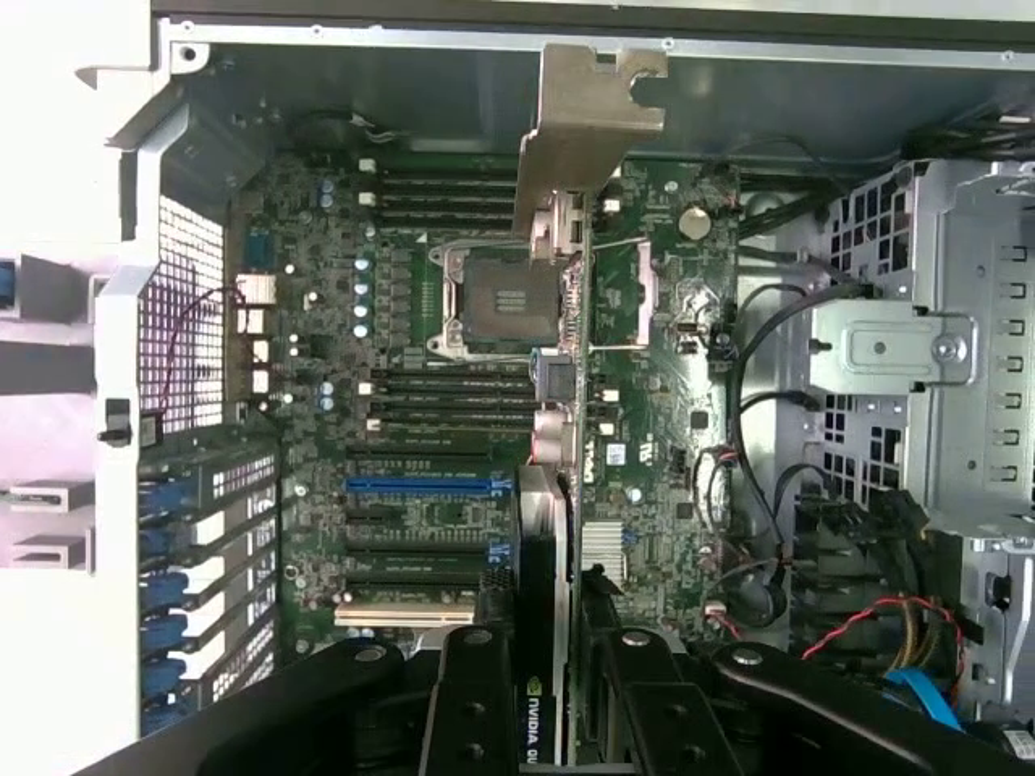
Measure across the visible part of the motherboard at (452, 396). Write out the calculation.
Physical span: about 29.0 cm
Edge pixels: (262, 410), (723, 377)
Apparent span = sqrt((723 - 262)^2 + (410 - 377)^2) = 462 px
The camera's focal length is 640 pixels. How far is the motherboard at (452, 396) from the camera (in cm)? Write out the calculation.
Distance from the camera = focal length * physical span / apparent span = 640 * 29.0 / 462 = 40.2 cm
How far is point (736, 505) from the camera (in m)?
0.409
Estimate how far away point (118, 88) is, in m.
0.247
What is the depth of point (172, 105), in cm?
25.7
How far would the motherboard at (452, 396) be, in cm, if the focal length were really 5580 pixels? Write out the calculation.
Distance from the camera = focal length * physical span / apparent span = 5580 * 29.0 / 462 = 350.3 cm
